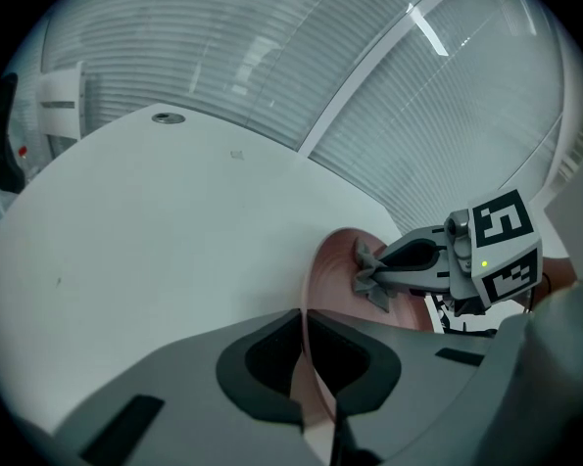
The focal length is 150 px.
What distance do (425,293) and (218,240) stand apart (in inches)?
8.73

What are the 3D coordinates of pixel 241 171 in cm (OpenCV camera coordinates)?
(-7.2, -8.8, 20.0)

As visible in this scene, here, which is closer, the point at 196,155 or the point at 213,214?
the point at 213,214

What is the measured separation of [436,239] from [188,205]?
0.907 ft

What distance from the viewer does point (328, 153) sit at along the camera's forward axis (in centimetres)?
39.1

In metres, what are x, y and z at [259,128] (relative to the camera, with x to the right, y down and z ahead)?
(-0.085, -0.268, 0.335)

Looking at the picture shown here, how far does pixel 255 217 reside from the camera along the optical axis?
0.540 feet

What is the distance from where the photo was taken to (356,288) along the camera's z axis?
16.0 cm

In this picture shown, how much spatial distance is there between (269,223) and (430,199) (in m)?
0.760

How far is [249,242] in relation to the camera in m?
0.143

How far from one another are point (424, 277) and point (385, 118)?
0.424 meters

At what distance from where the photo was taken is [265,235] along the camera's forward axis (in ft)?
0.517

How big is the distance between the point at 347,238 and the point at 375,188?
0.419 meters

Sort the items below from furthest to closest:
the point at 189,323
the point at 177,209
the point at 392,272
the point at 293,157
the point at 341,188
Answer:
1. the point at 341,188
2. the point at 293,157
3. the point at 392,272
4. the point at 177,209
5. the point at 189,323

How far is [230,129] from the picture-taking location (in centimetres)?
26.4

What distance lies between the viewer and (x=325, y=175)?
1.166 ft

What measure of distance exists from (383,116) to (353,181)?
22.2 cm

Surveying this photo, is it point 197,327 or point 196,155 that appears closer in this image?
point 197,327

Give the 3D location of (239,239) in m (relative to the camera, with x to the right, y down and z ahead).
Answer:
(-0.050, 0.006, 0.139)

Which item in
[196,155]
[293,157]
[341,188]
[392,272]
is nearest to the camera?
[392,272]

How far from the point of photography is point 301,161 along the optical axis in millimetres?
334

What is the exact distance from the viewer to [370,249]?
202 mm

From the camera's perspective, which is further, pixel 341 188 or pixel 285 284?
pixel 341 188
